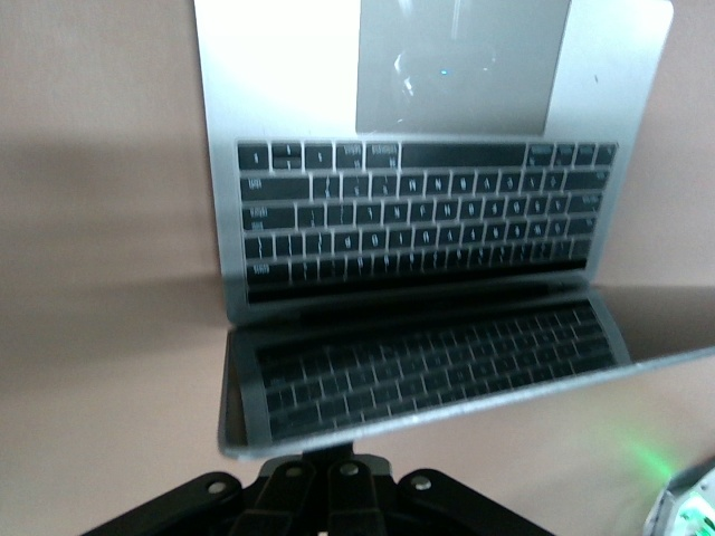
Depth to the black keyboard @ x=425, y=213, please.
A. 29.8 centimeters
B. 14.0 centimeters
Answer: A.
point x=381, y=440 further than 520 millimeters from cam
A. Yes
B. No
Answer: B.
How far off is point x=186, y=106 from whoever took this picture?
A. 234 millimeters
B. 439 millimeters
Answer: A.
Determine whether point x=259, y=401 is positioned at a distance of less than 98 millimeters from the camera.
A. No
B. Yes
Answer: A.
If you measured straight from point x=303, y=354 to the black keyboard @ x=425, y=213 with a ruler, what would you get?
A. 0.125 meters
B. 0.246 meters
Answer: A.
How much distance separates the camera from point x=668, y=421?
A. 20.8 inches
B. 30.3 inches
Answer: A.
